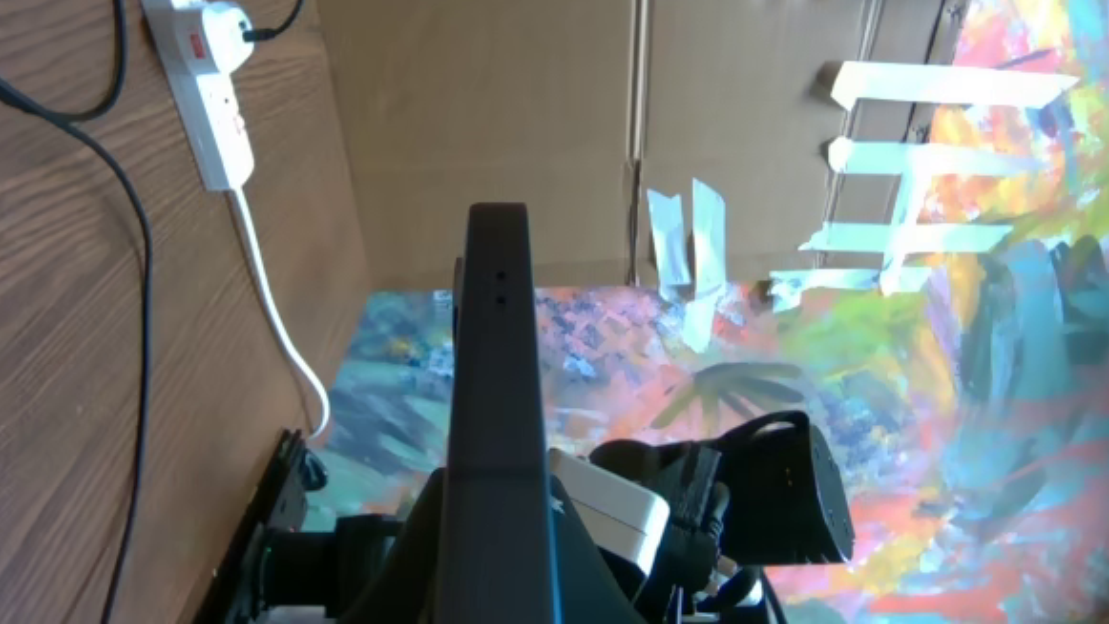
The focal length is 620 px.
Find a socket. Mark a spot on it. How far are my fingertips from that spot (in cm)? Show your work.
Where the fingertips would meet: at (499, 501), depth ≈ 9.5 cm
Socket: at (205, 50), depth ≈ 46.0 cm
Ahead = object depth - fingertip depth = 46.0 - 9.5 = 36.5 cm
Right of the fingertips ≈ -22.3 cm
Down from the fingertips ≈ -20.6 cm
Distance = √(ahead² + right² + down²) = √(36.5² + (-22.3)² + (-20.6)²) = 47.5 cm
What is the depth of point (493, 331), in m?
0.09
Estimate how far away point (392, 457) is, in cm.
127.2
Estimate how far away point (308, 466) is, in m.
0.68
